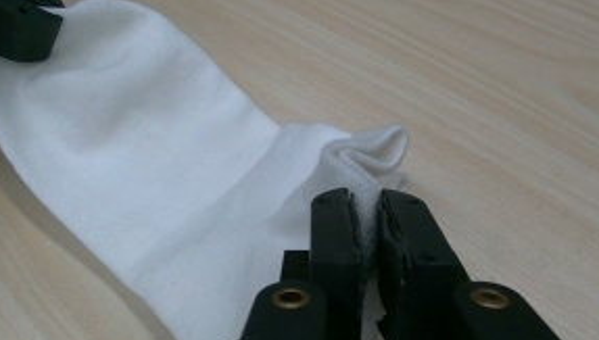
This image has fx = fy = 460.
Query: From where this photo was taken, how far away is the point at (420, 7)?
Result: 22.0 cm.
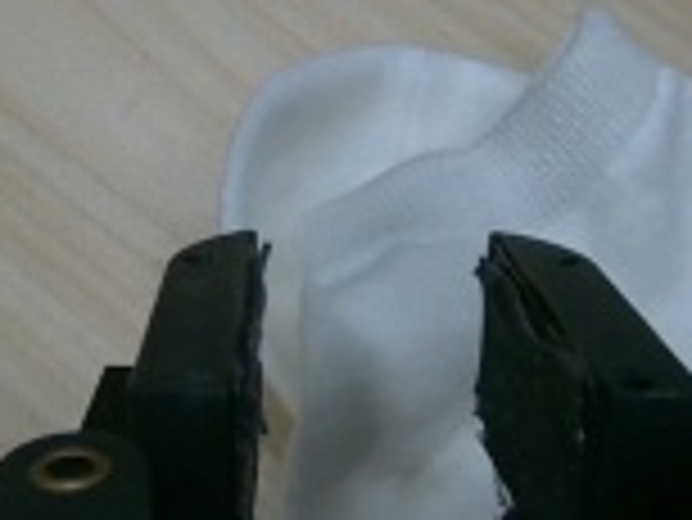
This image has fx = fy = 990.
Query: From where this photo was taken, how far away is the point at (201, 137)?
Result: 16.8 cm.
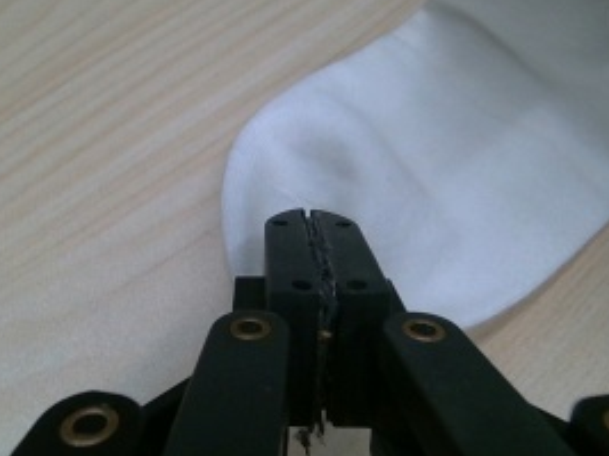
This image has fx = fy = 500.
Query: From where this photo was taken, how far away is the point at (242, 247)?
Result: 11.5 cm.
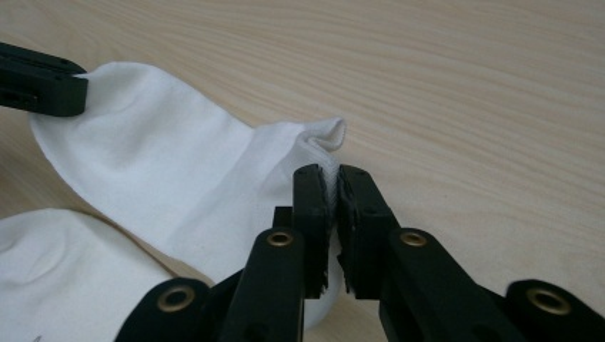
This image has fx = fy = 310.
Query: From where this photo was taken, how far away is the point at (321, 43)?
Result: 24.0 cm.
